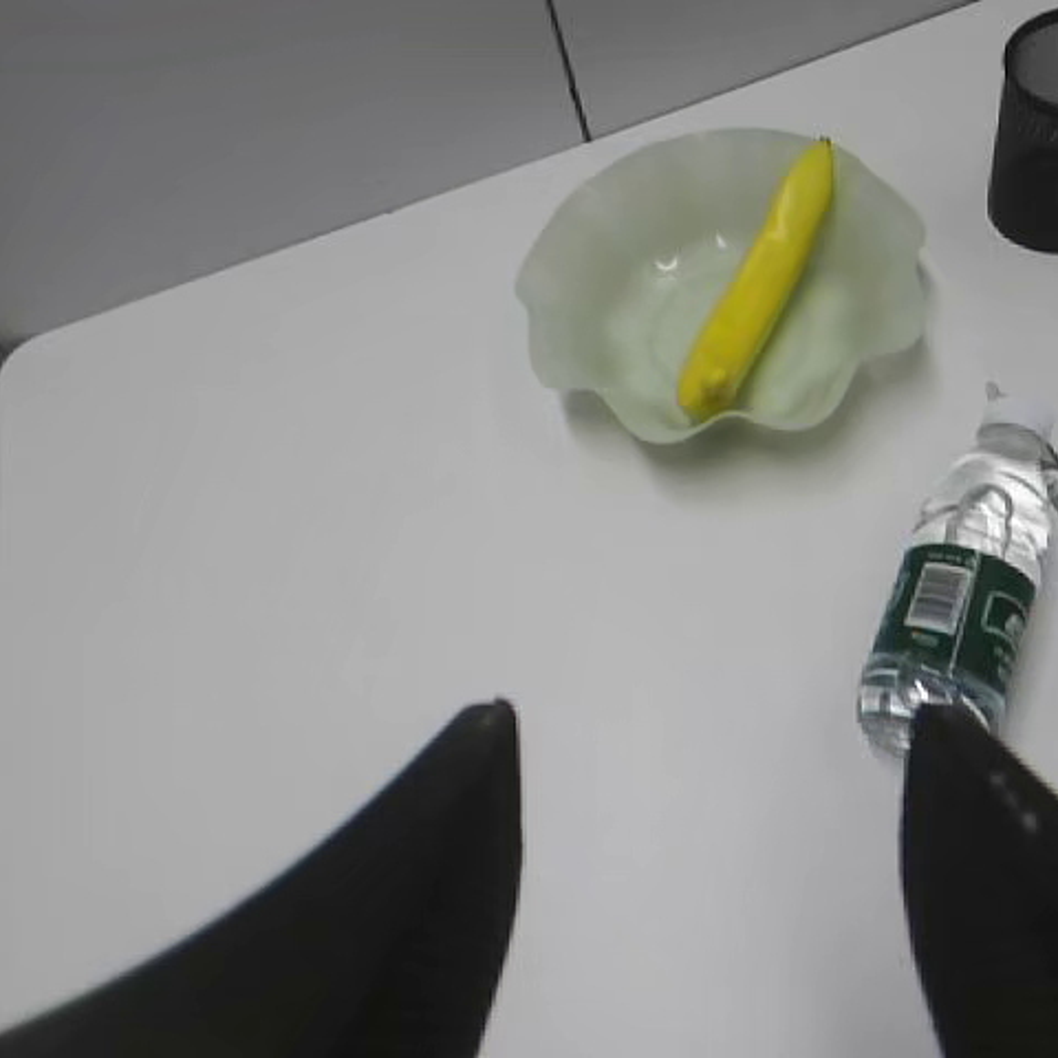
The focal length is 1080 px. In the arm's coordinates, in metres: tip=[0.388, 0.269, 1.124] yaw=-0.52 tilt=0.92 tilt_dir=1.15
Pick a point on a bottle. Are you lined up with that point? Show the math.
Bottle: pixel (970, 574)
Spot straight below the gripper: (808, 1040)
Offset right in the picture ≈ 0.080 m
Offset up in the picture ≈ 0.169 m
Picture right, in the arm's axes = (cos(yaw), sin(yaw)) = (cos(-0.52), sin(-0.52)) = (0.868, -0.497)
Picture up, in the arm's axes = (-sin(yaw), cos(yaw)) = (0.497, 0.868)
Move = offset right * picture right + offset up * picture up = 0.080 * (0.868, -0.497) + 0.169 * (0.497, 0.868) = (0.153, 0.107) m
New position = tip + move = (0.388, 0.269) + (0.153, 0.107) = (0.541, 0.376) m
Length of the move = sqrt(0.153^2 + 0.107^2) = 0.187 m
Lined up (within 0.02 m)? 0.187 >= 0.02, so no
